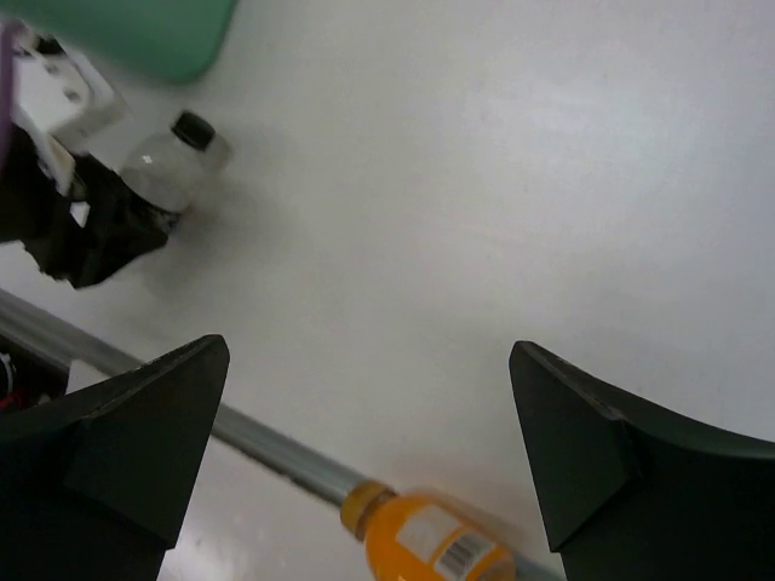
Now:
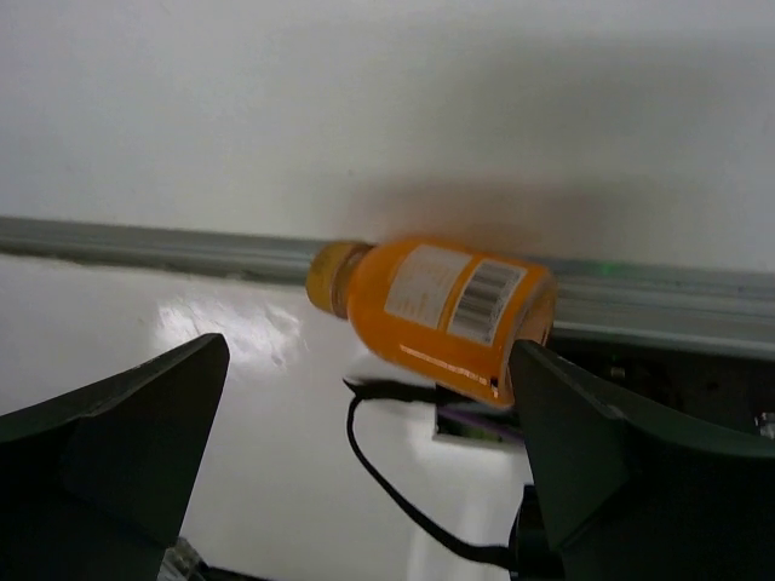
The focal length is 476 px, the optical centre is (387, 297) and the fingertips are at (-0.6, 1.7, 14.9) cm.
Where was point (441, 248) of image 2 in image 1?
[444, 511]
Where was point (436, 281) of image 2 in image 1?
[435, 530]
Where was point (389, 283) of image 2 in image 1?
[403, 521]
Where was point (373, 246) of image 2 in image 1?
[397, 494]
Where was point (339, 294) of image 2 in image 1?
[363, 521]
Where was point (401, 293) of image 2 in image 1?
[409, 530]
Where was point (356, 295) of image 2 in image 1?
[375, 526]
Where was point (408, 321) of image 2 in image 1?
[409, 551]
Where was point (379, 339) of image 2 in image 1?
[383, 567]
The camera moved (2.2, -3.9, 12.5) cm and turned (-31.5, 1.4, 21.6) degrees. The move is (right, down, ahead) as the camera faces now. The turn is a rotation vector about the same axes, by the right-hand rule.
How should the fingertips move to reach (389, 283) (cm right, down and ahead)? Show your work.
Same point in image 1: (403, 521)
Lens distortion: small
With the camera's turn undone = (403, 521) rotated by (31.5, -1.4, -21.6) degrees = (418, 233)
Disparity in y = 233 - 283 = -50 px
Pixels from centre = 233 - 297 = -64 px
Depth = (focal length · move down - pixels from centre · move ahead) / disparity = (476 · (-3.9) - (-64) · 12.5) / (-50) = (-1856.4 - (-800)) / (-50) = -1056.4 / (-50) = 21.1 cm
Right of the camera = (x - centre x) · depth / focal length = (389 - 387) · 21.1 / 476 = 0.1 cm
Down from the camera = (y - centre y) · depth / focal length = (283 - 297) · 21.1 / 476 = -0.6 cm
From the fingertips = (right, down, depth) - fingertips = (0.1, -0.6, 21.1) - (-0.6, 1.7, 14.9) = (0.7, -2.3, 6.2) cm
Would closing now pinch that exact spot? no
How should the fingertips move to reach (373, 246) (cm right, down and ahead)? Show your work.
Same point in image 1: (397, 494)
Lens distortion: small
With the camera's turn undone = (397, 494) rotated by (31.5, -1.4, -21.6) degrees = (404, 213)
Disparity in y = 213 - 246 = -33 px
Pixels from centre = 213 - 297 = -84 px
Depth = (focal length · move down - pixels from centre · move ahead) / disparity = (476 · (-3.9) - (-84) · 12.5) / (-33) = (-1856.4 - (-1050)) / (-33) = -806.4 / (-33) = 24.4 cm
Right of the camera = (x - centre x) · depth / focal length = (373 - 387) · 24.4 / 476 = -0.7 cm
Down from the camera = (y - centre y) · depth / focal length = (246 - 297) · 24.4 / 476 = -2.6 cm
From the fingertips = (right, down, depth) - fingertips = (-0.7, -2.6, 24.4) - (-0.6, 1.7, 14.9) = (-0.1, -4.3, 9.5) cm
Would closing now pinch that exact spot? no
